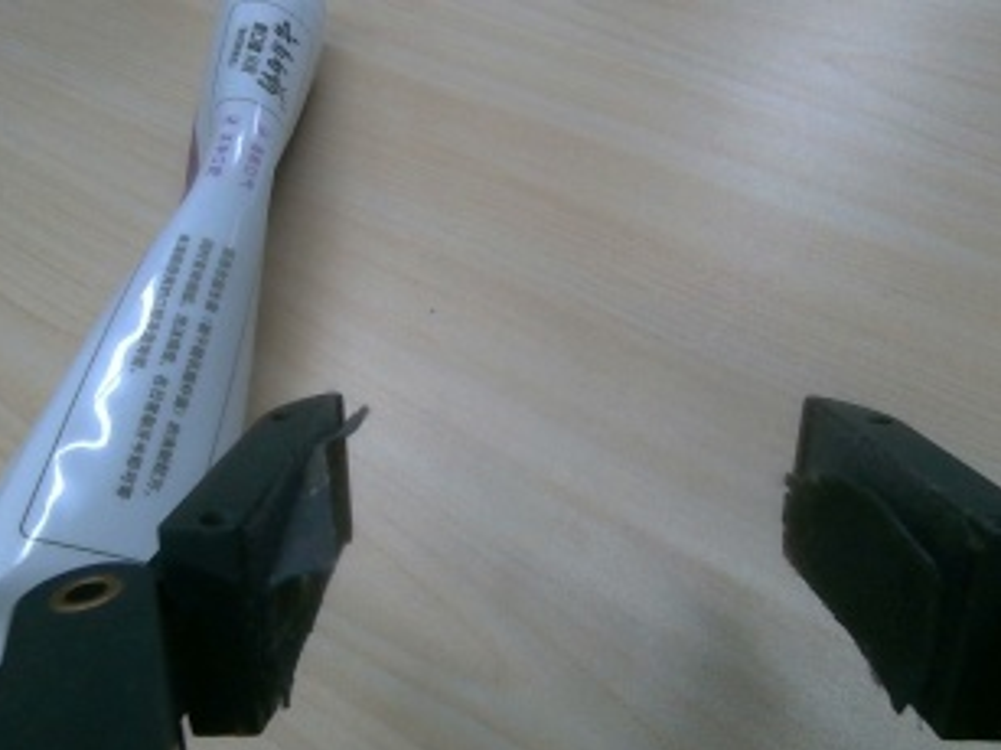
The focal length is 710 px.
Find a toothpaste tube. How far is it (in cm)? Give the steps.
Pixel: (141, 419)
Edges: (97, 326), (244, 403)
Apparent size = sqrt((244 - 97)^2 + (403 - 326)^2) = 166 px
Real size ≈ 2.9 cm
Distance from the camera = focal length * real size / apparent size = 710 * 2.9 / 166 = 12.4 cm
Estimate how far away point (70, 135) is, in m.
0.21
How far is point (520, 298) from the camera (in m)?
0.17
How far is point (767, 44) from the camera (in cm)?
21.1
